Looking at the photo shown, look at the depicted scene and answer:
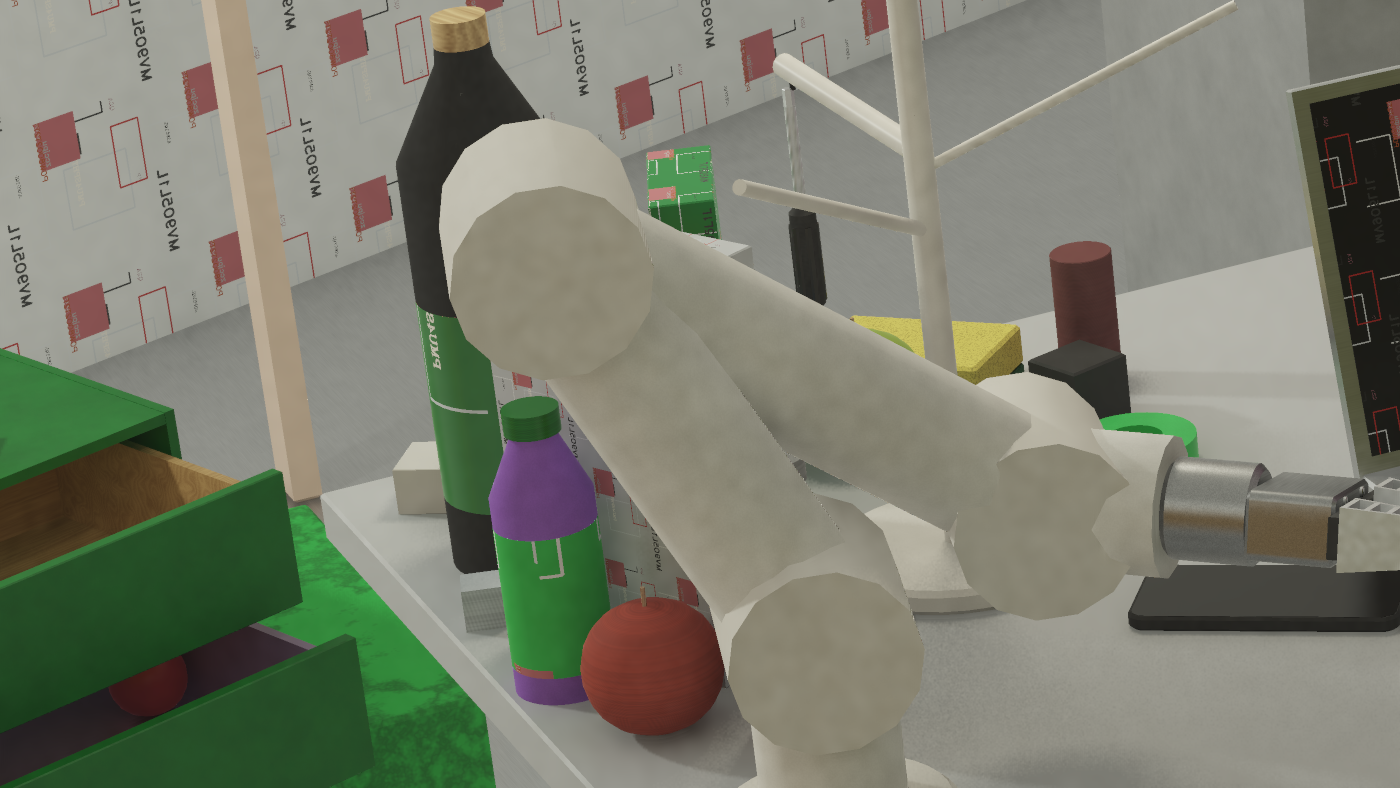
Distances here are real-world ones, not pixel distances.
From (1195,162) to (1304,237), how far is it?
203 millimetres

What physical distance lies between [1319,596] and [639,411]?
1.620ft

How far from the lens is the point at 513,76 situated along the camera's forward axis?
618.1 cm

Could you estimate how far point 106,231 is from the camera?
19.146 ft

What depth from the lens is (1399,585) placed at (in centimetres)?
267.3

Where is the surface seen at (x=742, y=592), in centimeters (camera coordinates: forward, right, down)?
(237.2, 1.9, 9.1)

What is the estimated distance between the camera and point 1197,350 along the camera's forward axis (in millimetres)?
3036

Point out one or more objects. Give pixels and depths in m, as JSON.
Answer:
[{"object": "phone", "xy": [1267, 600], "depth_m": 2.675}, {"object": "bottle", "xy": [546, 553], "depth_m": 2.646}]

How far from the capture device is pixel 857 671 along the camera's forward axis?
237.2 cm

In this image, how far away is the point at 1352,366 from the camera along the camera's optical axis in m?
2.80

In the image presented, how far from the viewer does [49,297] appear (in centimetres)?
580.3

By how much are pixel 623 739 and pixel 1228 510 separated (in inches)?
13.92

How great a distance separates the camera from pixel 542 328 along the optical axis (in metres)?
2.30

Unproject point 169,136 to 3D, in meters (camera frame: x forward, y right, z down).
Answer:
(5.867, -0.599, -0.291)

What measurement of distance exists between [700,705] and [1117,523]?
0.26 m

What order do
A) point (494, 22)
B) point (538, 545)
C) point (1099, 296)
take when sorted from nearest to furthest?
point (538, 545) → point (1099, 296) → point (494, 22)

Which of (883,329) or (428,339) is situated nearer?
(428,339)

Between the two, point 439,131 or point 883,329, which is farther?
point 883,329
